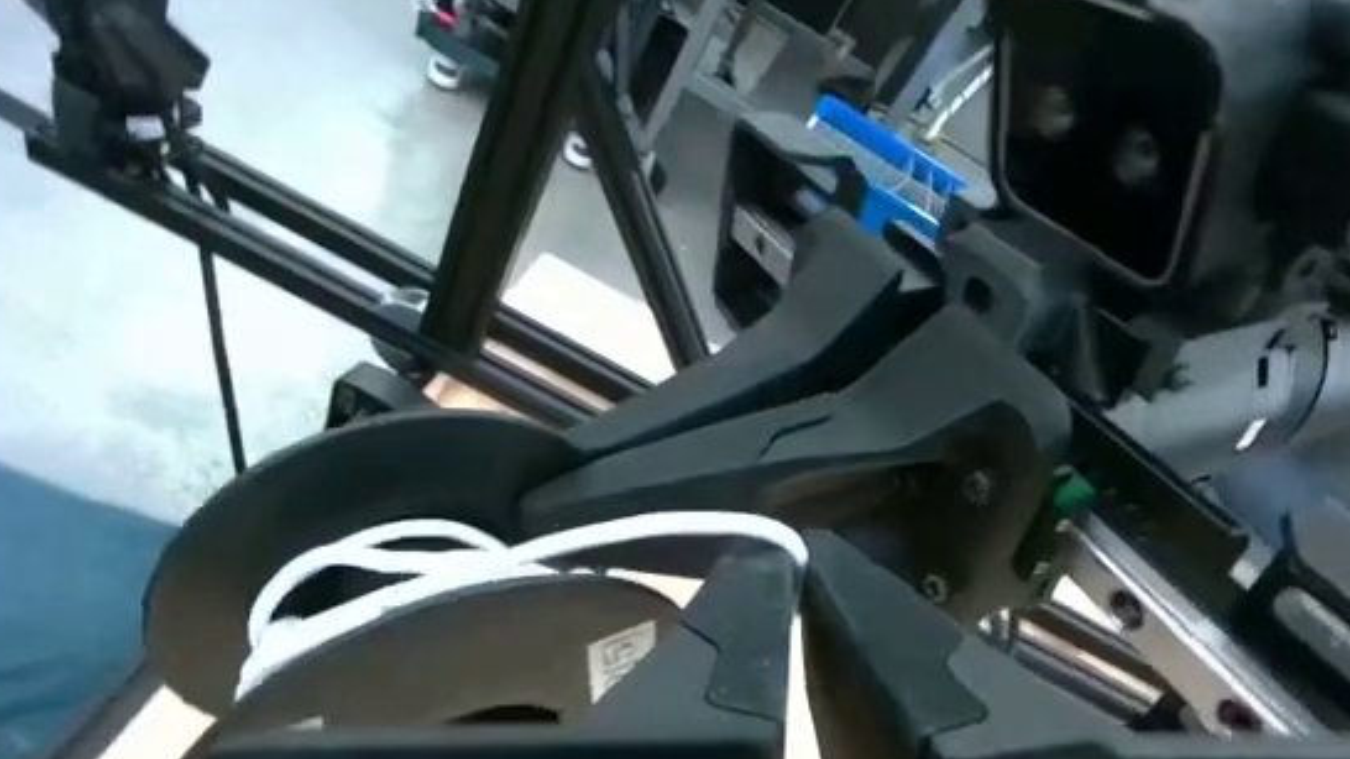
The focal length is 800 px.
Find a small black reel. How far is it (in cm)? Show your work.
Position in the image: (416, 466)
Edge pixels: (147, 643), (524, 422)
Apparent span = sqrt((524 - 147)**2 + (643 - 422)**2) = 437 px
Real span ~ 5.4 cm
Depth = focal length * real span / apparent span = 800 * 5.4 / 437 = 9.9 cm
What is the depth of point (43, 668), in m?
0.419
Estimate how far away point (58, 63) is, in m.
0.454
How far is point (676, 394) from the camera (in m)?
0.127
